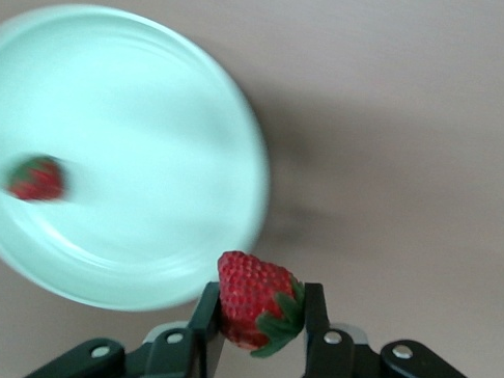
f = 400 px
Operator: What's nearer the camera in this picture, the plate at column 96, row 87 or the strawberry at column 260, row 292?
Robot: The strawberry
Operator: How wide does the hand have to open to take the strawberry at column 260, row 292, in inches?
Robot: 1.1 inches
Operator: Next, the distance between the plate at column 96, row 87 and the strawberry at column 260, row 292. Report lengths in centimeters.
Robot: 19.2 centimeters
